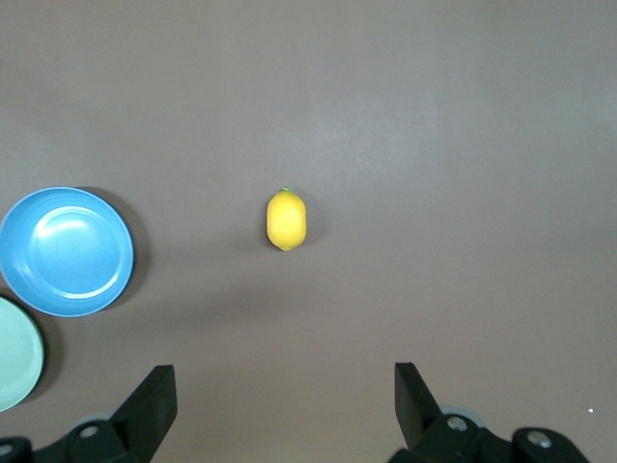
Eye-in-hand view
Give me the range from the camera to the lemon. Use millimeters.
approximately 533 millimetres

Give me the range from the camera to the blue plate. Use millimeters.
approximately 572 millimetres

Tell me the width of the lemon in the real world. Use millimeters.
approximately 57 millimetres

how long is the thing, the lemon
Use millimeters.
approximately 94 millimetres

